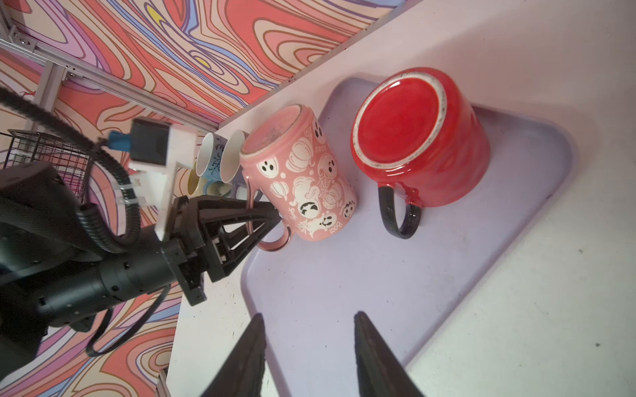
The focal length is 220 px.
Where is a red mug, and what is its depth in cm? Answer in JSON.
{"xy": [422, 137], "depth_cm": 14.6}
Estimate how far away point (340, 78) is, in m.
0.347
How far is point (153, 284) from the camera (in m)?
0.201
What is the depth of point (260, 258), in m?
0.401
